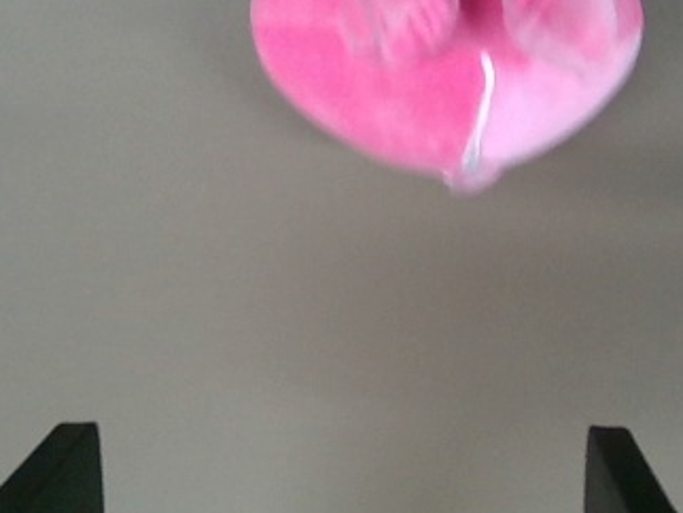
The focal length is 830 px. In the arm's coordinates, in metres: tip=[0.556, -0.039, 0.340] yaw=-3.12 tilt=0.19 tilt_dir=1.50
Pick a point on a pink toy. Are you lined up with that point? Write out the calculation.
Pink toy: at (446, 18)
Where the gripper would land: (381, 155)
Offset right in the image ≈ 0.029 m
Offset up in the image ≈ 0.073 m
Image right, in the arm's axes = (cos(yaw), sin(yaw)) = (cos(-3.12), sin(-3.12)) = (-1.000, -0.022)
Image up, in the arm's axes = (-sin(yaw), cos(yaw)) = (0.022, -1.000)
Move = offset right × image right + offset up × image up = 0.029 × (-1.000, -0.022) + 0.073 × (0.022, -1.000) = (-0.027, -0.074) m
Target = tip + move = (0.556, -0.039) + (-0.027, -0.074) = (0.529, -0.113) m
Distance to move = √((-0.027)² + (-0.074)²) = 0.079 m
Lined up (within 0.02 m)? 0.079 ≥ 0.02, so no
